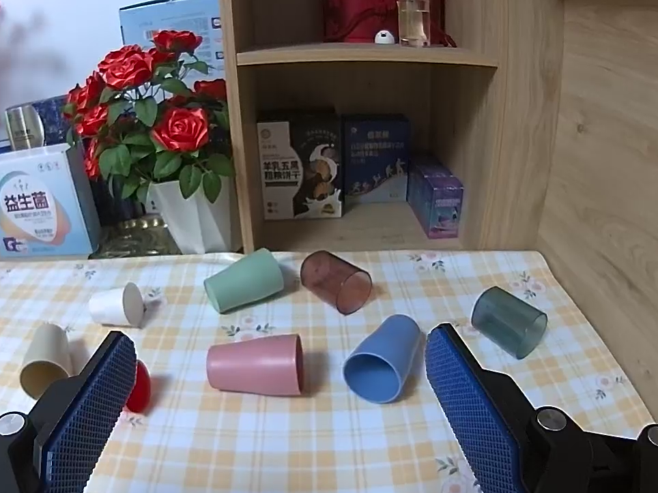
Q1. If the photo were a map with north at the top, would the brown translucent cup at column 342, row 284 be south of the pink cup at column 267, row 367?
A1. No

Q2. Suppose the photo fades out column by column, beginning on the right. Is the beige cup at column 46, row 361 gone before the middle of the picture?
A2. No

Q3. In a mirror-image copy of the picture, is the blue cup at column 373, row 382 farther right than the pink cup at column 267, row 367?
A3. No

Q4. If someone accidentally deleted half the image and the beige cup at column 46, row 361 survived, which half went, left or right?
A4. Right

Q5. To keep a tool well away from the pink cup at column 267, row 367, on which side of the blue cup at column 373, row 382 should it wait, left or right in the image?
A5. Right

